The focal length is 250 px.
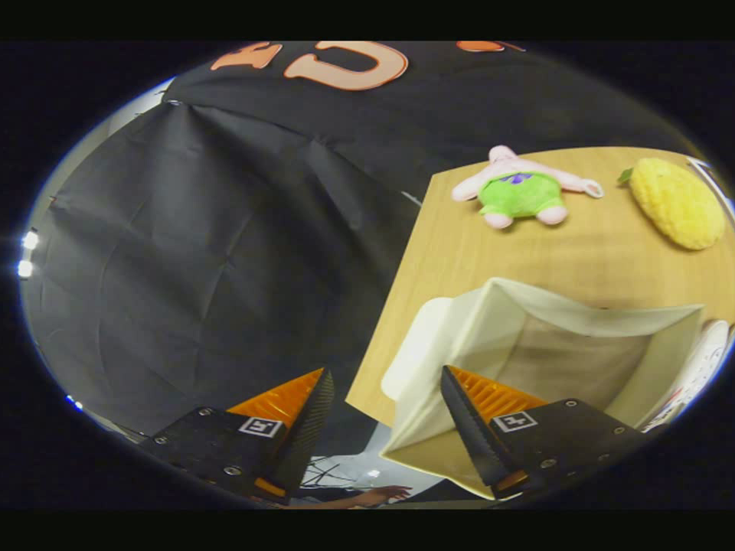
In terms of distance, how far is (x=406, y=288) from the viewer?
0.50m

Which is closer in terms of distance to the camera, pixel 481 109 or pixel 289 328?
pixel 481 109

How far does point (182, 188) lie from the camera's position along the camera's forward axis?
523 mm

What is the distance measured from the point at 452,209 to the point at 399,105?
1.138ft

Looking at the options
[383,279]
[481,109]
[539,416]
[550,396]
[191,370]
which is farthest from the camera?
[383,279]

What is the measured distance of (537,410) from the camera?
0.208ft

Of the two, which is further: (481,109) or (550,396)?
(481,109)

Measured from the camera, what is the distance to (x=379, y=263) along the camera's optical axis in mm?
996

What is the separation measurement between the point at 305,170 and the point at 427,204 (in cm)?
46.0

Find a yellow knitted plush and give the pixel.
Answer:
[680,203]

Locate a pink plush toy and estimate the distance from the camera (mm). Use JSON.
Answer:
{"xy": [518, 187], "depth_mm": 281}

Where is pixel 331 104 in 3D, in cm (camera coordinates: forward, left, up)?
(52.5, 10.6, 53.6)

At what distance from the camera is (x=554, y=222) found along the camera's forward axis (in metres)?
0.26

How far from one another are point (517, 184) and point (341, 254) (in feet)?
2.28

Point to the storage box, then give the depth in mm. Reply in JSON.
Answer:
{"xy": [560, 352], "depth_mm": 215}

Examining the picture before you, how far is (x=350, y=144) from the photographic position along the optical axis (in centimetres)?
69.5

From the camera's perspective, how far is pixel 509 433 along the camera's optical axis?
0.181ft

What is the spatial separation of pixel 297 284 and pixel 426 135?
25.62 inches

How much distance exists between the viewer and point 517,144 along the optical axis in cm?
46.1

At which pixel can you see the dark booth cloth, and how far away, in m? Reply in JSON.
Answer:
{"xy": [209, 252], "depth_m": 0.615}

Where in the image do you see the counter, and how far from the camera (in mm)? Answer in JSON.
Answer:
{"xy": [438, 252], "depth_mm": 468}

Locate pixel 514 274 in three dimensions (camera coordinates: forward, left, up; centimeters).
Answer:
(32.6, -21.6, 0.4)
